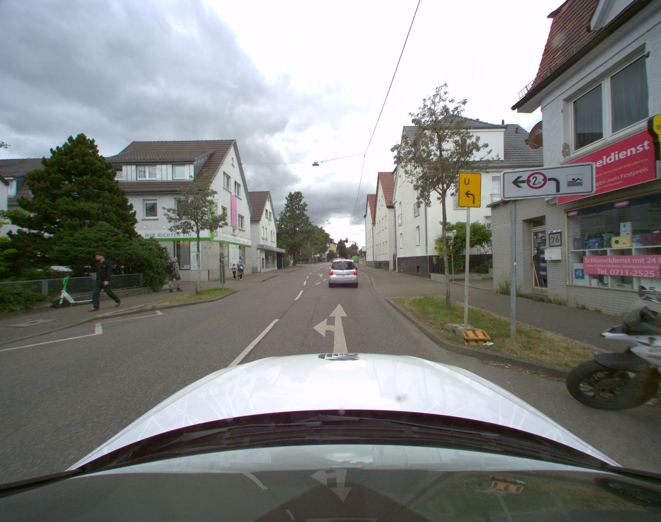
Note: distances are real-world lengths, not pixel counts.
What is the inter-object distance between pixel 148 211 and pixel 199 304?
1491cm

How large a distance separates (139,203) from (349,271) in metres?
16.8

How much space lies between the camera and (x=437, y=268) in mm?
16410

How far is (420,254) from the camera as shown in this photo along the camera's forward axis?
1828 centimetres

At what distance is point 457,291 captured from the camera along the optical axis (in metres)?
10.5

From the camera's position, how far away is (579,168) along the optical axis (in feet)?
13.1

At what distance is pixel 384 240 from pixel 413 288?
18912 mm

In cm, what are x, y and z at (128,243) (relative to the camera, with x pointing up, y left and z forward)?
(72, 961, 1147)

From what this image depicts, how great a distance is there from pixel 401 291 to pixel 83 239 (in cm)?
1368

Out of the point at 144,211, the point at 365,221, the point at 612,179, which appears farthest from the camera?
the point at 365,221

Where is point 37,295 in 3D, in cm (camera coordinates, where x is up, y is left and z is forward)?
(-113, 945, 785)

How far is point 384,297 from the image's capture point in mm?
9902

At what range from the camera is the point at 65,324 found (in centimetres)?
639

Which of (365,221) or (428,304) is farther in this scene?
(365,221)

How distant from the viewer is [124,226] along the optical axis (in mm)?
13134

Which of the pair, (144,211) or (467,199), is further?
(144,211)

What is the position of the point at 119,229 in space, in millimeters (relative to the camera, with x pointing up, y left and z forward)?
(1578, 11415, 13074)

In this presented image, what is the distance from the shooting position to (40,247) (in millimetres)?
11273

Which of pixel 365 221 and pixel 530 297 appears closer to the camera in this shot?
pixel 530 297

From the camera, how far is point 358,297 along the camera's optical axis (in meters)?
10.2

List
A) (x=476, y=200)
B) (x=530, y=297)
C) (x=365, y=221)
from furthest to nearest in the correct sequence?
(x=365, y=221) → (x=530, y=297) → (x=476, y=200)

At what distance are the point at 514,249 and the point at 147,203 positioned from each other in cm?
2306

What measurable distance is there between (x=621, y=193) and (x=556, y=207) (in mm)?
1605
